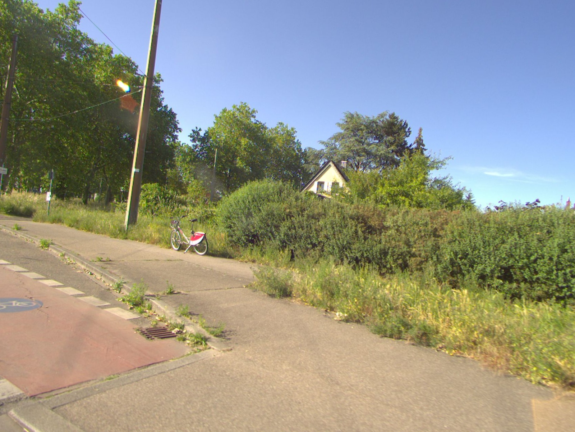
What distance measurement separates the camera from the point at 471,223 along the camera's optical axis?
813 cm

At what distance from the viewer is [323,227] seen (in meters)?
9.92

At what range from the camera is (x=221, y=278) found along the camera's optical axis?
767 cm

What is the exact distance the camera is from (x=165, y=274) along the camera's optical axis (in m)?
7.53

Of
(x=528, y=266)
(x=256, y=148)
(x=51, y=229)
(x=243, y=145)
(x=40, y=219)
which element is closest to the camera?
(x=528, y=266)

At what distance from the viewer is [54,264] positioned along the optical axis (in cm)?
796

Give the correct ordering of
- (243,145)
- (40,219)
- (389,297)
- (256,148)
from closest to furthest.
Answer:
1. (389,297)
2. (40,219)
3. (243,145)
4. (256,148)

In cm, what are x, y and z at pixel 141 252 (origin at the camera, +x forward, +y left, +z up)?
(1037, 429, -104)

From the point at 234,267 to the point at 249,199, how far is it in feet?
9.41

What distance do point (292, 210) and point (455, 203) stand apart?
286 inches

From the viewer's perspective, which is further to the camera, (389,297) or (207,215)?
(207,215)

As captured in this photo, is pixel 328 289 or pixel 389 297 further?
pixel 328 289

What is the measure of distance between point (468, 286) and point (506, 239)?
4.00 ft

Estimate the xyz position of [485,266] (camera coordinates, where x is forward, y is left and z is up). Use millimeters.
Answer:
(7597, -4265, -1049)

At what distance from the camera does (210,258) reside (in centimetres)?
1061

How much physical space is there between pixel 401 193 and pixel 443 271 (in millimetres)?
5731

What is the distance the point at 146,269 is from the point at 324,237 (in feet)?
15.1

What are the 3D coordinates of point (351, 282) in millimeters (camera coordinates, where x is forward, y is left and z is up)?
(5758, -1046, -1041)

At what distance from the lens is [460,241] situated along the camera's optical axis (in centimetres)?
799

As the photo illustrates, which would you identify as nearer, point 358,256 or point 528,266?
point 528,266

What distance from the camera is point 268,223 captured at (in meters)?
10.8

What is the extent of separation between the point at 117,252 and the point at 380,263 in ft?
23.7

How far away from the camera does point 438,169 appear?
13565 millimetres
